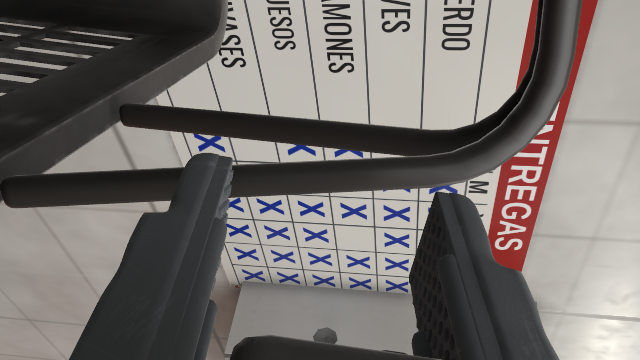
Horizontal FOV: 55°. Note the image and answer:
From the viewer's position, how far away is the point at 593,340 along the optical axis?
984 millimetres

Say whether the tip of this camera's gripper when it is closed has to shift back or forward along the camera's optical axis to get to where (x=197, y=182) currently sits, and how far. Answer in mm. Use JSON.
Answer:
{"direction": "back", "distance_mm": 23}

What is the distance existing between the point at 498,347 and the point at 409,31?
509 millimetres

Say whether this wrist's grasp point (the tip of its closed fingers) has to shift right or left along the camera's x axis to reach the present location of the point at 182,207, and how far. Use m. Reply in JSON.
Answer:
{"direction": "left", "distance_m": 0.030}

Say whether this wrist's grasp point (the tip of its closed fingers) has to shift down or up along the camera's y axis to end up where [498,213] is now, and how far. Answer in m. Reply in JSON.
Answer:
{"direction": "down", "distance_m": 0.032}

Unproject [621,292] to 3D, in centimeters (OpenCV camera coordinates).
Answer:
(43.0, 16.1, 86.9)

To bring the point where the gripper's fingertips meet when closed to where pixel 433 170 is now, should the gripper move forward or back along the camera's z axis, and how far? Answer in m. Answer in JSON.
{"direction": "forward", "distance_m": 0.029}

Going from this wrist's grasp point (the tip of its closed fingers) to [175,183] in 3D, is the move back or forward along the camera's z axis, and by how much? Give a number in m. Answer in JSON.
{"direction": "forward", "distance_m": 0.028}

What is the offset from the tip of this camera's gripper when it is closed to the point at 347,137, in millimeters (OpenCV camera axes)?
(9, -26, 63)

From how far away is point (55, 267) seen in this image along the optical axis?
1.061 meters

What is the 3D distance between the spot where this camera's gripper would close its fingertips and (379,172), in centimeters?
3.6

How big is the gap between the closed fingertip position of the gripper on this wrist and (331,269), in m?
0.780

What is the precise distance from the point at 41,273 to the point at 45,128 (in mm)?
973

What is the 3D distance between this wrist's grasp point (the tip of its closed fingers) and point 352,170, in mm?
33

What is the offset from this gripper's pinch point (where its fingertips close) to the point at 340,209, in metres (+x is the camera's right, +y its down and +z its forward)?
(0.026, 0.029, 0.653)

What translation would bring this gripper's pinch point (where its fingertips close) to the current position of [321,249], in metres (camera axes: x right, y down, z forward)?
(0.001, 0.091, 0.732)

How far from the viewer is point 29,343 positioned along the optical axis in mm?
1352

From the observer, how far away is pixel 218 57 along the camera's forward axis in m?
0.642

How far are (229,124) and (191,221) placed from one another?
12.0 cm

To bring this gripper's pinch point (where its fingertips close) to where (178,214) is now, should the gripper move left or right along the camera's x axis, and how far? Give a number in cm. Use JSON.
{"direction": "left", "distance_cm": 3.0}
